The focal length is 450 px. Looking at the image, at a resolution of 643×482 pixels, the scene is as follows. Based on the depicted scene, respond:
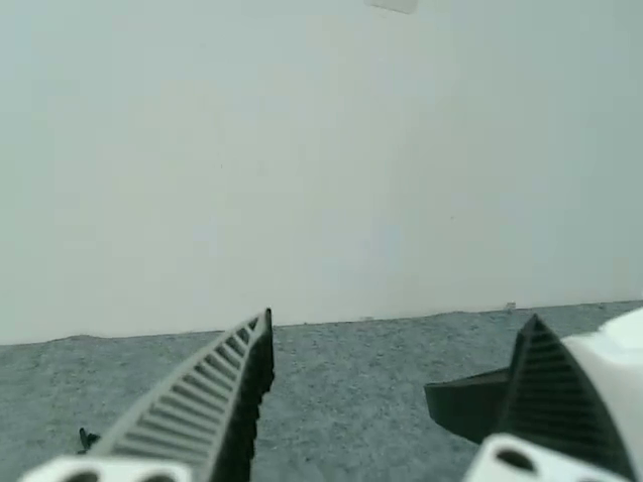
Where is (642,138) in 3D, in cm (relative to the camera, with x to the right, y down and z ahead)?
(37.7, -12.0, 53.7)

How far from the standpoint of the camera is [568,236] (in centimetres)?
56.3

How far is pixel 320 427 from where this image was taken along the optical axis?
33.9 centimetres

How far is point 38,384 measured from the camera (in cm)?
38.6

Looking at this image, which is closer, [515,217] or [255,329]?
[255,329]

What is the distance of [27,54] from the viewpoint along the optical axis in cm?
36.0

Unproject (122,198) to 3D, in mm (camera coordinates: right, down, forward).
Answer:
(-181, -39, 418)

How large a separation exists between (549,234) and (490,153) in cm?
14.0

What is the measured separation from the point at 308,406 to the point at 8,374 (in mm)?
266

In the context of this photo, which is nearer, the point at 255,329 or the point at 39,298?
the point at 255,329

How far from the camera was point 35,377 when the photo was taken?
396 millimetres

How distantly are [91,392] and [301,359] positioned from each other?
0.18 metres

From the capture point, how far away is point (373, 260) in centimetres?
51.3

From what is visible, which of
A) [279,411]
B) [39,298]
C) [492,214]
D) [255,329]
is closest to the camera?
[255,329]

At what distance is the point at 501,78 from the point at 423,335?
27.4 cm

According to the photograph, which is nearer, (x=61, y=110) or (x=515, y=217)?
(x=61, y=110)

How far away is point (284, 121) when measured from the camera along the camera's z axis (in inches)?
17.01

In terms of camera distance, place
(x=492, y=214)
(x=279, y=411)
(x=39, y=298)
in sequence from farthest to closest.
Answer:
1. (x=492, y=214)
2. (x=39, y=298)
3. (x=279, y=411)

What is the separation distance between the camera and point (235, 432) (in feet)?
0.29

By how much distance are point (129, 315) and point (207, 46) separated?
10.45 inches

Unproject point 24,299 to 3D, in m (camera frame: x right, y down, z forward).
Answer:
(-0.273, 0.054, 0.421)

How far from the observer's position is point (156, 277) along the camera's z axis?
1.485 ft

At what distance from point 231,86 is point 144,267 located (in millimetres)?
192
